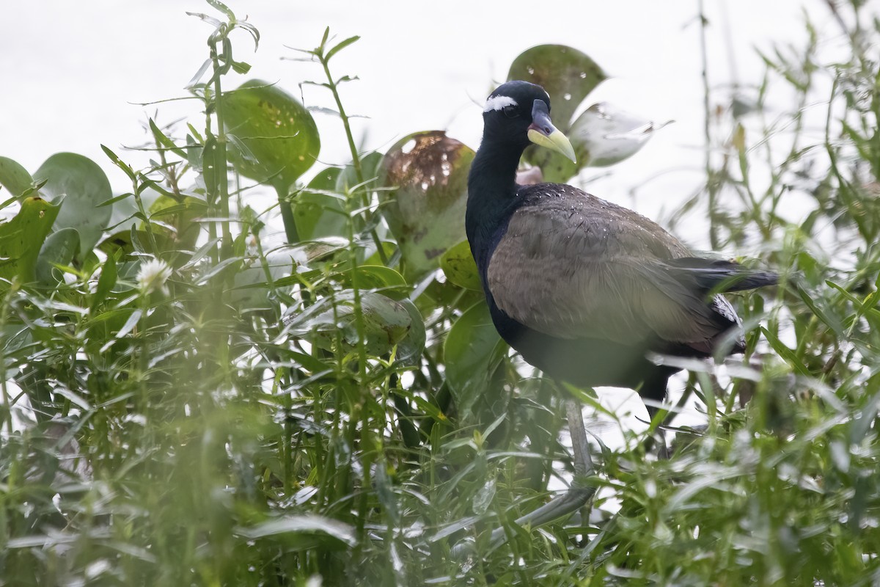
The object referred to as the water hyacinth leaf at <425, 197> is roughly 3.7 inches long.
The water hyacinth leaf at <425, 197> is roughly 2.2 inches across.
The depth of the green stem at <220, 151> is 28.6 inches.
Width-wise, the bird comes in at 4.5 inches.
